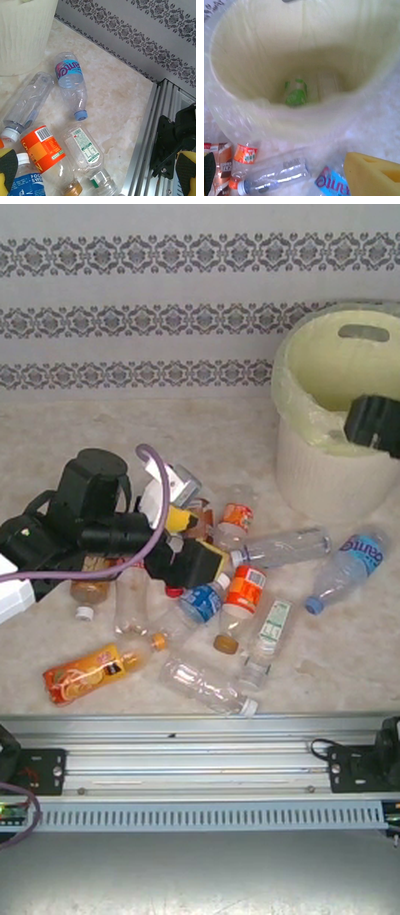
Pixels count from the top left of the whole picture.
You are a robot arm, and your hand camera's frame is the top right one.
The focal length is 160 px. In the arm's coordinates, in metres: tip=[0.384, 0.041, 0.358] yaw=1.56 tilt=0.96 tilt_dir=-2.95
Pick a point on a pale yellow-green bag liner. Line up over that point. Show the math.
Pale yellow-green bag liner: at (270, 61)
Going straight down, the gripper lands at: (317, 176)
Error right in the picture ≈ -0.079 m
Error up in the picture ≈ 0.258 m
Picture right, in the arm's axes = (cos(yaw), sin(yaw)) = (cos(1.56), sin(1.56)) = (0.011, 1.000)
Picture up, in the arm's axes = (-sin(yaw), cos(yaw)) = (-1.000, 0.011)
Move = error right * picture right + error up * picture up = -0.079 * (0.011, 1.000) + 0.258 * (-1.000, 0.011) = (-0.259, -0.076) m
New position = tip + move = (0.384, 0.041) + (-0.259, -0.076) = (0.125, -0.035) m
Distance to move = sqrt((-0.259)^2 + (-0.076)^2) = 0.270 m
Lined up already (within 0.02 m)? 0.270 >= 0.02, so no
